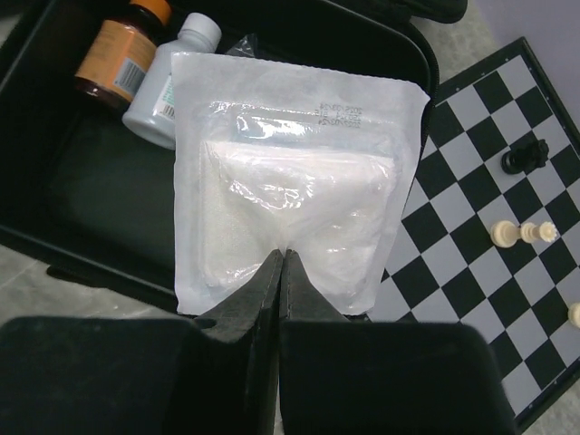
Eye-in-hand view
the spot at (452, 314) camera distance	32.2cm
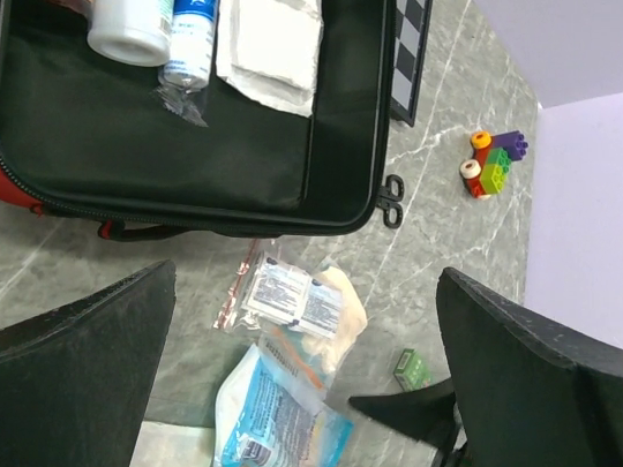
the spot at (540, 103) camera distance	92.2cm
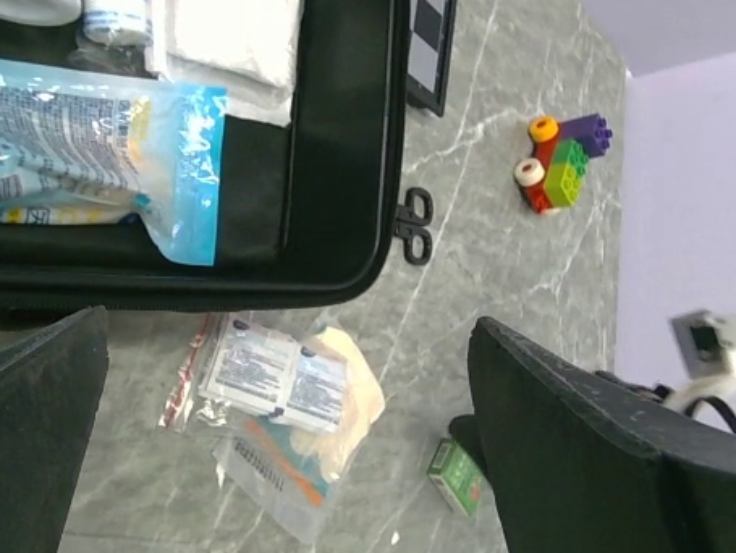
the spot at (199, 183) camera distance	30.9cm
